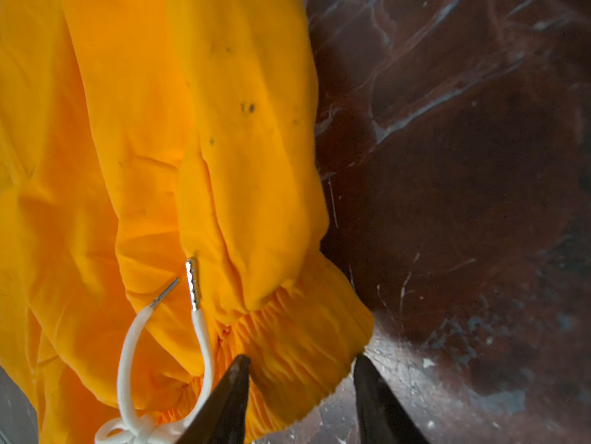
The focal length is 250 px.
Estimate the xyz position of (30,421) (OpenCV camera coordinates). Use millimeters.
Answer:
(-397, 280, 375)

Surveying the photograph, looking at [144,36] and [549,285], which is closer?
[549,285]

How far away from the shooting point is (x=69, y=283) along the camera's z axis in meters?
0.18

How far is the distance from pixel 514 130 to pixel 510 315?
60mm

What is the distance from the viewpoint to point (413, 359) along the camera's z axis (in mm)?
104

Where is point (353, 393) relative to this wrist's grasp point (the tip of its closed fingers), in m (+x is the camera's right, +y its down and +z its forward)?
(0.028, 0.026, 0.025)

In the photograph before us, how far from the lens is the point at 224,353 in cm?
10.7

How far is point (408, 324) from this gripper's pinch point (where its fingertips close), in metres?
0.05

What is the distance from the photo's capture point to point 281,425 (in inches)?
3.50

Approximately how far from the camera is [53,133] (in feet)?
0.60

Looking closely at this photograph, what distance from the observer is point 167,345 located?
0.425 feet

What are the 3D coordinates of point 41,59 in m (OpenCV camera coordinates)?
(-0.181, -0.109, 0.181)

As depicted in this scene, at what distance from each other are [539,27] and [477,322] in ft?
0.31

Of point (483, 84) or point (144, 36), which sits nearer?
point (483, 84)

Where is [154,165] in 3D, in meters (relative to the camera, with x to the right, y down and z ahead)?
(-0.081, -0.031, 0.146)

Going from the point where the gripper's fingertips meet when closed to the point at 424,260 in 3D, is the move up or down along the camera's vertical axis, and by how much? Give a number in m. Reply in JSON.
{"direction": "up", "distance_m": 0.036}

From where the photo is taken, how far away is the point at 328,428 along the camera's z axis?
0.416 feet

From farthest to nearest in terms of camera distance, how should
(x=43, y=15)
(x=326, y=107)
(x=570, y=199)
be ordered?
(x=43, y=15)
(x=326, y=107)
(x=570, y=199)

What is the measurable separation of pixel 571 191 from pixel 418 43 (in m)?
0.07

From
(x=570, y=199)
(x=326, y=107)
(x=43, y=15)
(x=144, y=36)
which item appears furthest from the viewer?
(x=43, y=15)

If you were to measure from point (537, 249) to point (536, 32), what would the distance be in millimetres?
65

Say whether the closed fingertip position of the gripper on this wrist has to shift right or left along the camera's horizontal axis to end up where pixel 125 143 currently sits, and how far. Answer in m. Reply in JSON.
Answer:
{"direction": "left", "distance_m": 0.098}

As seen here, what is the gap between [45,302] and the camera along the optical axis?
175mm

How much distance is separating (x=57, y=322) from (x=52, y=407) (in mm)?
64

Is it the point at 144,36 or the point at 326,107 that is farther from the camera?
the point at 144,36

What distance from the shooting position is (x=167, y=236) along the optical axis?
5.76 inches

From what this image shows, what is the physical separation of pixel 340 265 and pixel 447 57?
86mm
